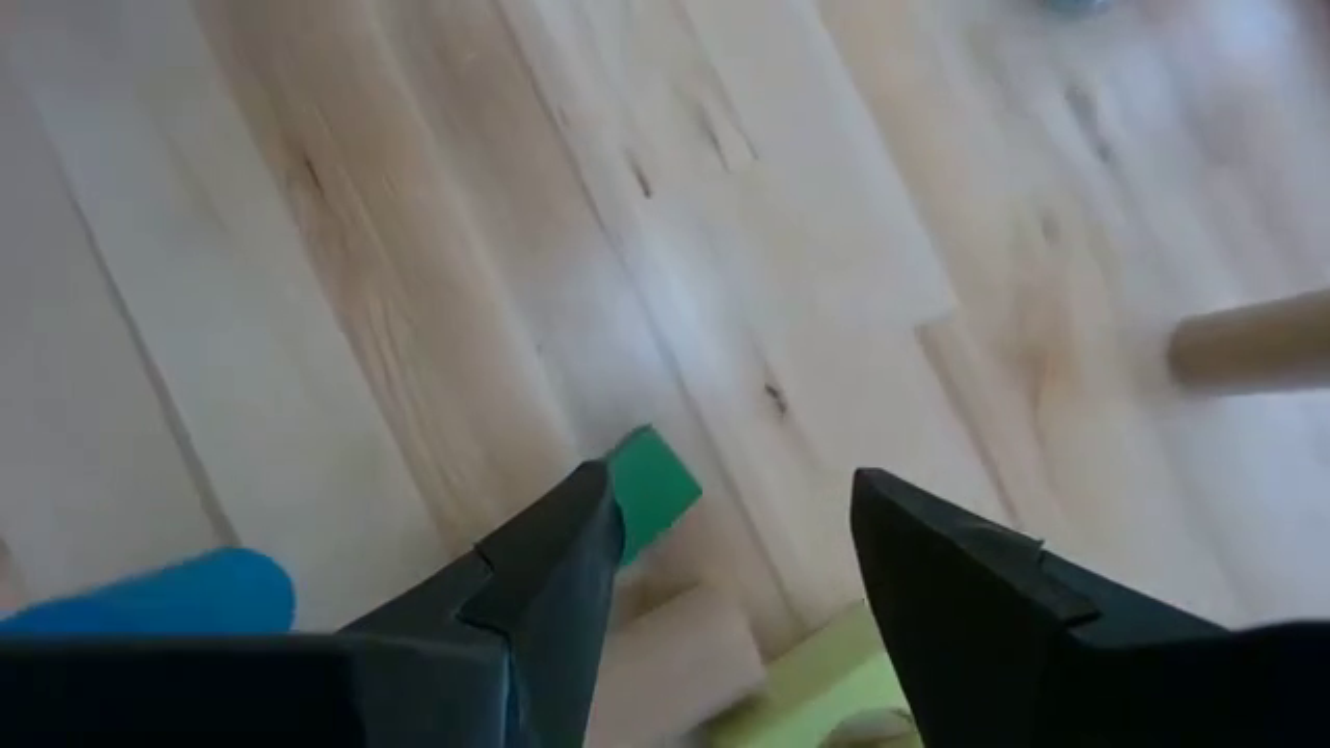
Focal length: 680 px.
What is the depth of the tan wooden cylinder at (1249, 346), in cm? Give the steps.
Actual size ≈ 2.8 cm
Edge pixels: (1247, 306), (1253, 391)
Size in pixels = √((1253 − 1247)² + (391 − 306)²) = 85 px
Distance = focal length × actual size / size in pixels = 680 × 2.8 / 85 = 22.4 cm
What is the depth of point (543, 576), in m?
0.068
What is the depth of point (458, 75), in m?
0.195
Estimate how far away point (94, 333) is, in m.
0.166
